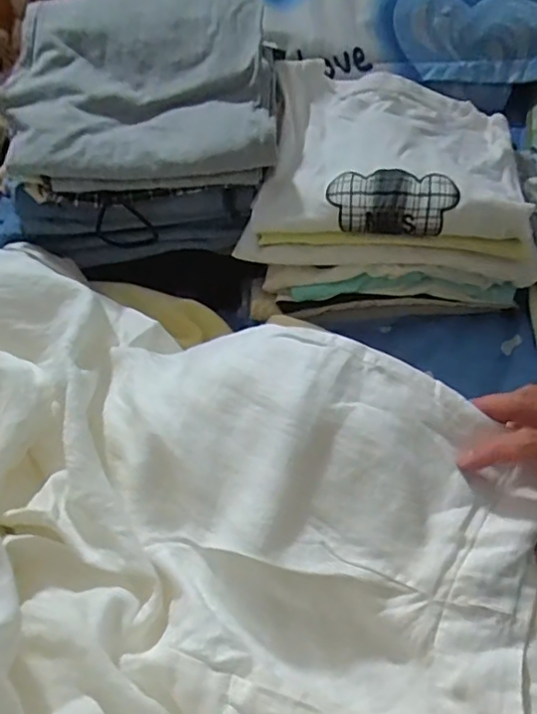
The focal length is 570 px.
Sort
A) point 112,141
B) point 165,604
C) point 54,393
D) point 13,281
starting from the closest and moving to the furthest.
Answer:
point 165,604 < point 54,393 < point 13,281 < point 112,141

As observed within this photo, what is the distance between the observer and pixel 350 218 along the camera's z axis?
0.523m

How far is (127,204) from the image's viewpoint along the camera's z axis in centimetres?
57.0

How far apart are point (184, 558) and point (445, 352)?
35.9cm

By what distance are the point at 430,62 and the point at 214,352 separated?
0.592m

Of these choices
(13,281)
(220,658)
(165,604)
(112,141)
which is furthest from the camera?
(112,141)

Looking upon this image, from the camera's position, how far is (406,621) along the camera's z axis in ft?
1.080

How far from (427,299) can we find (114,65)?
15.35 inches

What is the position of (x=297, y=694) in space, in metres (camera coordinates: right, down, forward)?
(0.017, 0.191, 0.315)

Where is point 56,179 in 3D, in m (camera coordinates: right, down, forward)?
(-0.199, -0.167, 0.550)

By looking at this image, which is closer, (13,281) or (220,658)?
(220,658)

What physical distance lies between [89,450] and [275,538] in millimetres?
151

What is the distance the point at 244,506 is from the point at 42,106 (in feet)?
1.431

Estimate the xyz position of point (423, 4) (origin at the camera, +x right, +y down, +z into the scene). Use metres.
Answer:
(0.208, -0.472, 0.782)

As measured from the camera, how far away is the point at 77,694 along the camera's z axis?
1.138ft

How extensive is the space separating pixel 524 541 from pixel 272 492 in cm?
15.1

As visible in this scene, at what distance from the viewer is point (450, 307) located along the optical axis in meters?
0.621

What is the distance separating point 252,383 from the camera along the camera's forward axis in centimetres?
39.0

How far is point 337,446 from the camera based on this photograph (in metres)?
0.364

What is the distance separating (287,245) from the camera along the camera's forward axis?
1.850 feet

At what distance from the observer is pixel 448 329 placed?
2.057 ft

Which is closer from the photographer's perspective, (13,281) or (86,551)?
(86,551)
